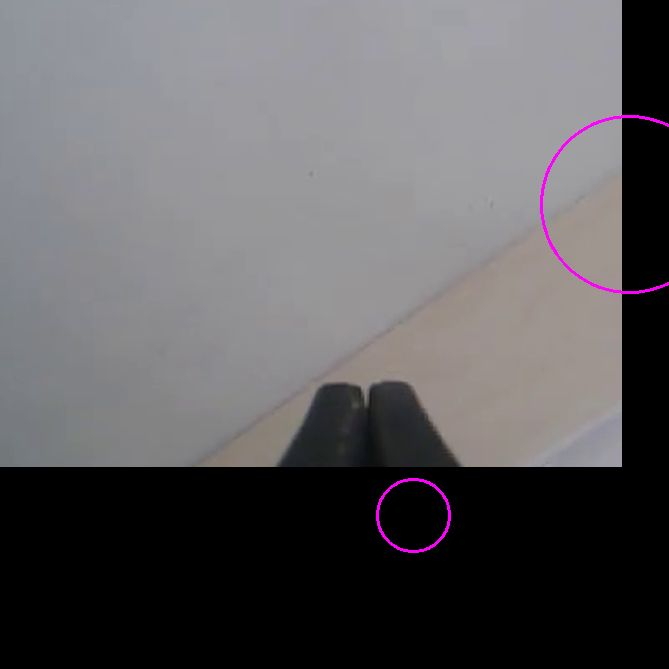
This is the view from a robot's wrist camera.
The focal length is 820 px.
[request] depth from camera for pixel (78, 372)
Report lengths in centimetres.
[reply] ~78.9 cm.
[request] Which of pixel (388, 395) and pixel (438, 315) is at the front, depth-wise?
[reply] Pixel (388, 395).
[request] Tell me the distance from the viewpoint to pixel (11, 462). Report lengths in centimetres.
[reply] ~86.5 cm.
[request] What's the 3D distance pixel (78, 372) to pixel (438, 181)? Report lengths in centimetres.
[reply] ~38.6 cm.
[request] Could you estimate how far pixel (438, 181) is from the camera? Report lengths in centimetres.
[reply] ~65.4 cm.
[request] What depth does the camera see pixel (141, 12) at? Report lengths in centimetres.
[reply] ~58.0 cm.
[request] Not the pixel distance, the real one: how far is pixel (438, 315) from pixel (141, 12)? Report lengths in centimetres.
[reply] ~33.9 cm.
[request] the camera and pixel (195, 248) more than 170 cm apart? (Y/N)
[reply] N.
